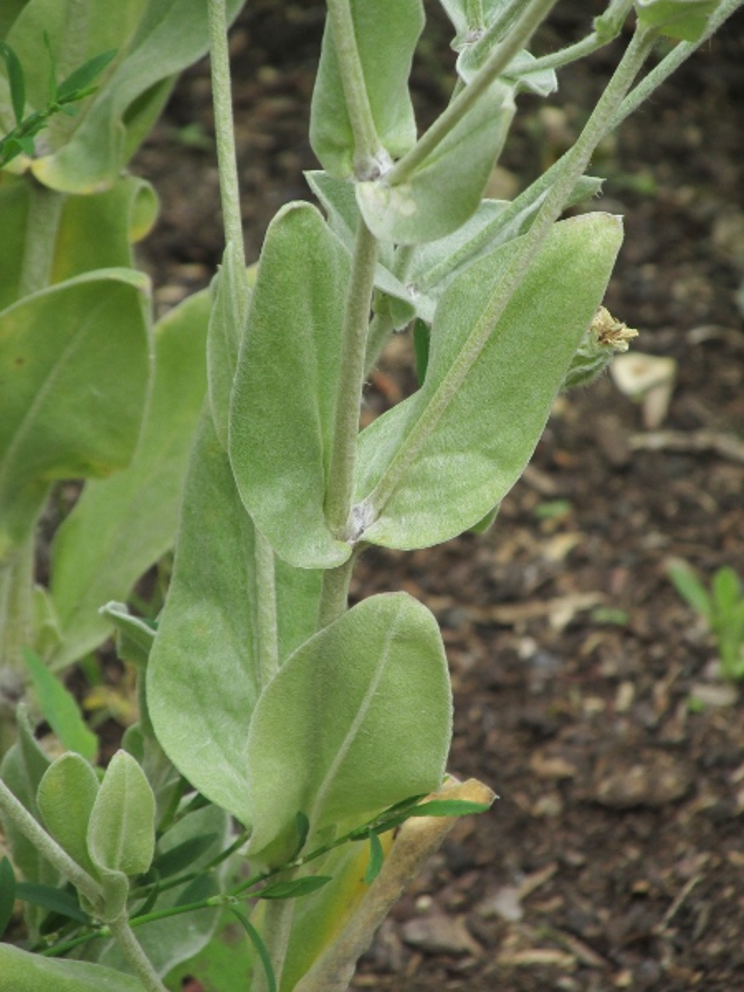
**Question:** Depth of the leaf pair at (101, 822) from the viewer?
**Answer:** 38.2cm.

**Question:** depth of the oval leaf at (217, 632)
**Answer:** Around 42.7cm.

**Question:** How much farther off is the point at (159, 453) than the point at (356, 622)?
**Answer:** The gap is 18.1cm.

**Question:** If I'm looking through this camera, how far away is the point at (326, 281)?
**Answer:** That's 37.7cm.

**Question:** What's the z-distance of the point at (400, 734) from the camera?
**Answer:** It's about 39.1cm away.

**Question:** Q: distance between the oval leaf at (217, 632) and the leaf pair at (101, 822)?
**Answer:** Close to 5.8cm.

